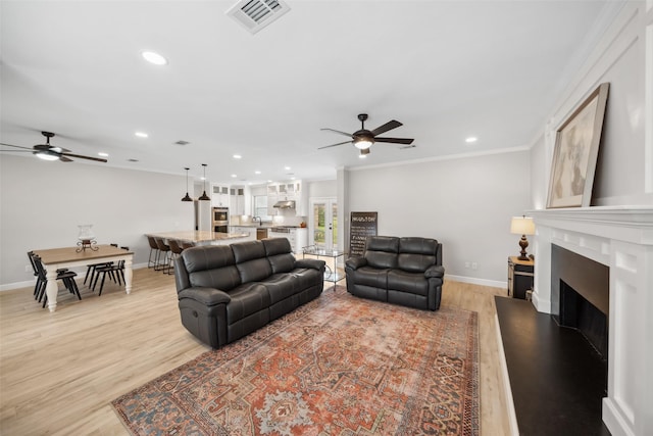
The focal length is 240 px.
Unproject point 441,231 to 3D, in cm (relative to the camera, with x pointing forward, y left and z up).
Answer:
(529, -255, -29)

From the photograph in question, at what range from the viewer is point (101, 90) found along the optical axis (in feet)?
8.04

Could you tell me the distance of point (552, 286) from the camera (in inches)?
103

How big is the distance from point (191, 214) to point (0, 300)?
4.19 meters

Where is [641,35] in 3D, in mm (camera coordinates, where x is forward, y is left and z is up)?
(1282, -1695, 984)

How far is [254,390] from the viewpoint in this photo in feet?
6.65

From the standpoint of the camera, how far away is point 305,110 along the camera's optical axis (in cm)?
292

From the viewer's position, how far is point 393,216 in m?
5.89

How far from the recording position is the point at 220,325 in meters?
2.62

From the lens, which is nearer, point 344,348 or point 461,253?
point 344,348

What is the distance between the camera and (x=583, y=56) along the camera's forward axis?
193 centimetres

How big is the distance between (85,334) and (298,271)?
9.32 feet

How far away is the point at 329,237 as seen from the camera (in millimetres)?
8188

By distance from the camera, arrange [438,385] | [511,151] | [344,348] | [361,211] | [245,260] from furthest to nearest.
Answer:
1. [361,211]
2. [511,151]
3. [245,260]
4. [344,348]
5. [438,385]

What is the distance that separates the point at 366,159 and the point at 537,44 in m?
3.85

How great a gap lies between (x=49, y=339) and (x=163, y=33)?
374cm

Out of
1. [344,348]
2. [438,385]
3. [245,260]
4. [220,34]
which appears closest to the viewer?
[220,34]

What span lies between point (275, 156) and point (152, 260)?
16.2ft

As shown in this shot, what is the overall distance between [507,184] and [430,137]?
197 centimetres

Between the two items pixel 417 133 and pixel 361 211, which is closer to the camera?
pixel 417 133

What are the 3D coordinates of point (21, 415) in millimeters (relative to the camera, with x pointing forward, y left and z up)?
(1821, 2330, -1507)

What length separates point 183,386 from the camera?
6.80 ft
